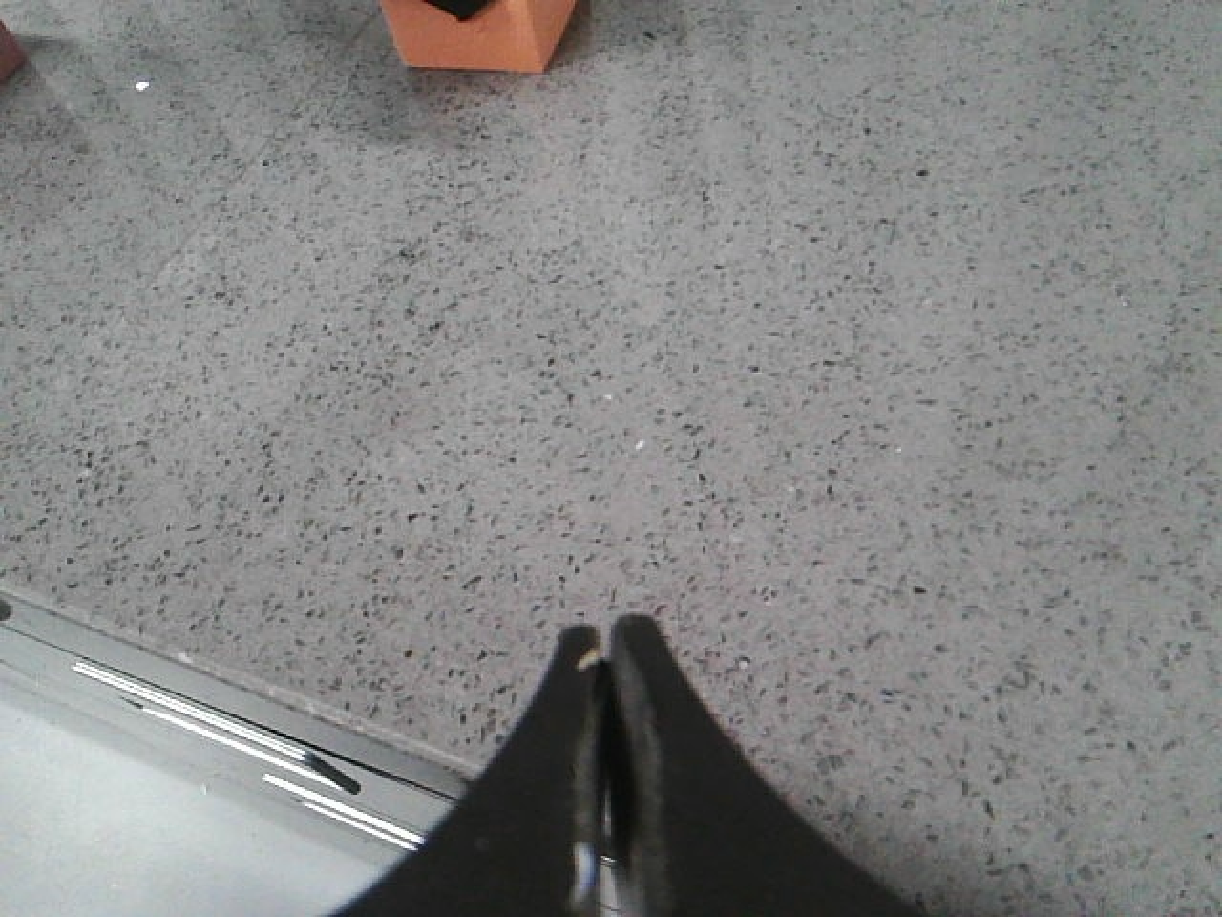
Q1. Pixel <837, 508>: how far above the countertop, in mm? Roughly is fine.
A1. About 0 mm

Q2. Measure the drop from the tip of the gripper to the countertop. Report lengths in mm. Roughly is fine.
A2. About 100 mm

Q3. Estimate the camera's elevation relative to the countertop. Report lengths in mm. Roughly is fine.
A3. About 213 mm

